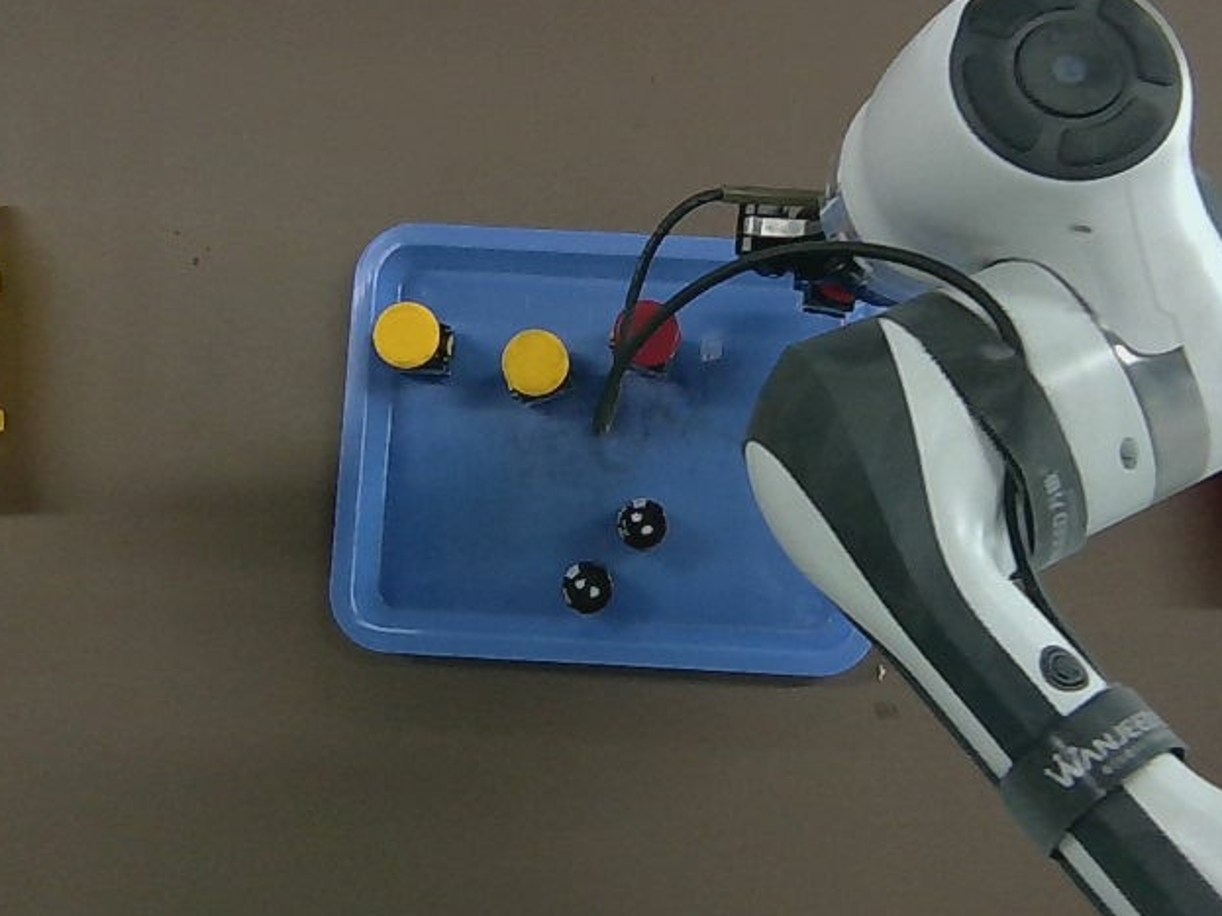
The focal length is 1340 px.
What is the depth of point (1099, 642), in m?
0.84
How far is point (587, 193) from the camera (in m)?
0.87
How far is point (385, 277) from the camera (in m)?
0.84
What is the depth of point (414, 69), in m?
0.88
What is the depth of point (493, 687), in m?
0.84
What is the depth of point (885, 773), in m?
0.83
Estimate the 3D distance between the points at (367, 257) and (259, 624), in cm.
24.0
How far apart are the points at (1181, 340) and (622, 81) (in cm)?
53.2
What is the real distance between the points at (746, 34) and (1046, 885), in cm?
56.8
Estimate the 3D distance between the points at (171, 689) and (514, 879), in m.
0.24
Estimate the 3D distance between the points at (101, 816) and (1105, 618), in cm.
63.1
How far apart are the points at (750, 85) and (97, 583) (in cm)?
52.4
